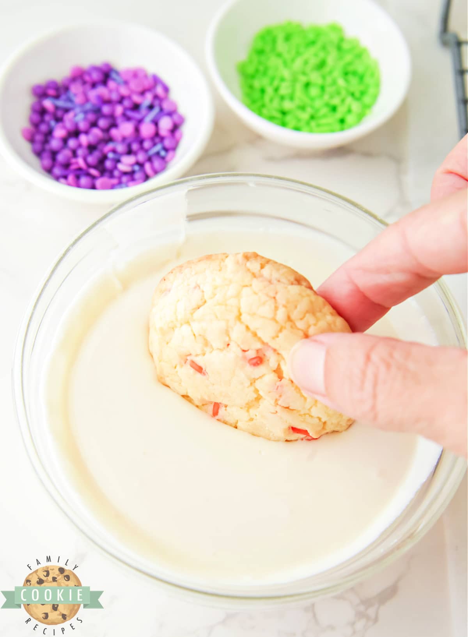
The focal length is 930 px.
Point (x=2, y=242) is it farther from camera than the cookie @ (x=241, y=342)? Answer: yes
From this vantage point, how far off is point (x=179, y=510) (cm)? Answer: 23.9
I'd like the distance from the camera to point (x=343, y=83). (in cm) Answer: 30.7
